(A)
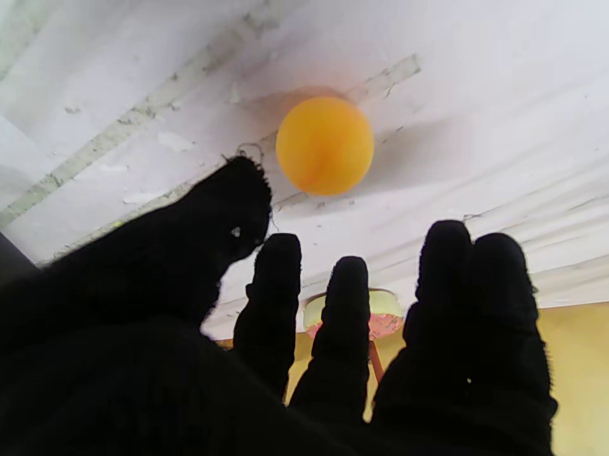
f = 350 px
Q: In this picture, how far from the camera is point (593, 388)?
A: 16.4 in
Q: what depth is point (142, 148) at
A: 6.5 in
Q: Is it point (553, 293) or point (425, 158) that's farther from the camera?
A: Point (553, 293)
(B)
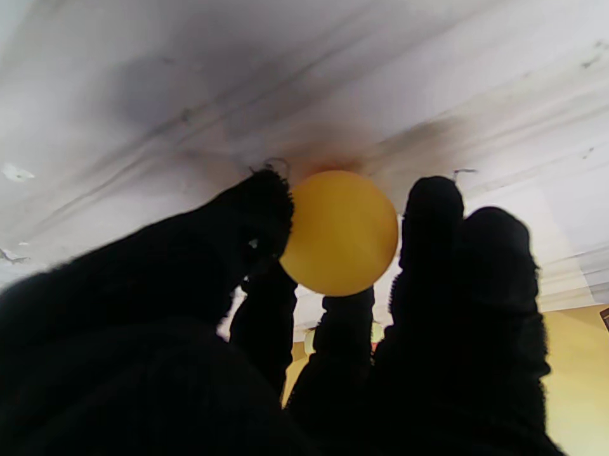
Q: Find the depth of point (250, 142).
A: 3.9 in
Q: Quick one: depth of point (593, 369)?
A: 20.3 in
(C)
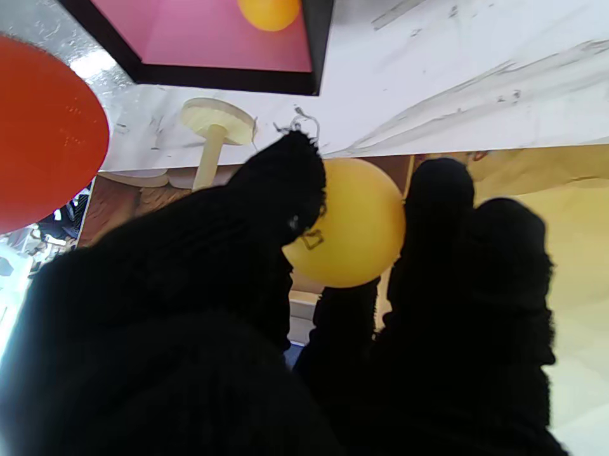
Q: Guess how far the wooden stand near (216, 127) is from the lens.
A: 16.3 in
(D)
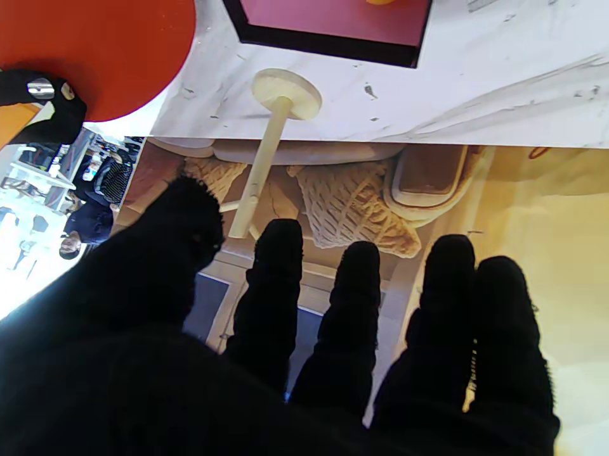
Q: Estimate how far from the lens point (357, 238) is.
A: 22.2 in
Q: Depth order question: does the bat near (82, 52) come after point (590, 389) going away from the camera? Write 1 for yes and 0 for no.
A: 0
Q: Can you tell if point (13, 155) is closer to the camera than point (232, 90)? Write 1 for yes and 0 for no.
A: 0
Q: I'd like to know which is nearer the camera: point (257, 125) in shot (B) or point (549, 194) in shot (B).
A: Point (257, 125) in shot (B)
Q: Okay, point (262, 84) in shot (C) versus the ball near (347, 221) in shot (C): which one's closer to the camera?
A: The ball near (347, 221) in shot (C)
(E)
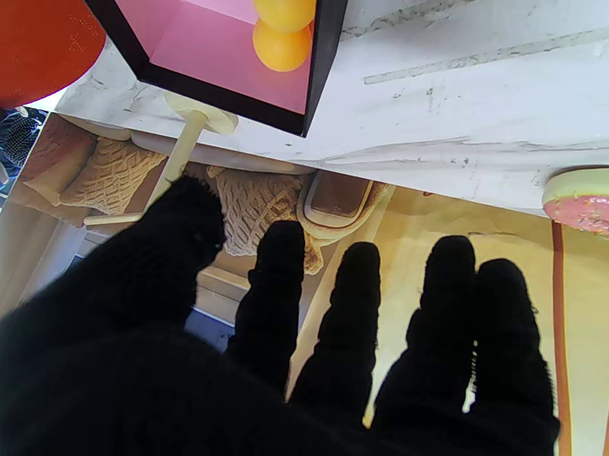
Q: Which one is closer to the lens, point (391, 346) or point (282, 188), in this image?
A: Point (391, 346)
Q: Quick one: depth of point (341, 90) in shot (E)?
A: 12.0 in
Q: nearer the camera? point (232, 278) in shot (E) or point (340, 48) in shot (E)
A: Point (340, 48) in shot (E)
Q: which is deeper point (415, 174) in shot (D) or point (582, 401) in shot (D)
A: Point (415, 174) in shot (D)
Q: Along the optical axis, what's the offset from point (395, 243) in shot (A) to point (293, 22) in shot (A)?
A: -5.6 in
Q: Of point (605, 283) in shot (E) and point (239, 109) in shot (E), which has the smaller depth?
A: Point (239, 109) in shot (E)
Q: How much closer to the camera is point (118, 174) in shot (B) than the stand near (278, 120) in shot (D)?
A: 12.7 in
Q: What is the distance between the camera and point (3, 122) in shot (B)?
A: 3.3 in
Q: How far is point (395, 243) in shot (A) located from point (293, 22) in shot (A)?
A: 7.1 in
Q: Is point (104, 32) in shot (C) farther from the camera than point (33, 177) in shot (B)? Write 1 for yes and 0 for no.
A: 1
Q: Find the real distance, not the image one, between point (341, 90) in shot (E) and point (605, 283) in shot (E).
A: 16.0 in
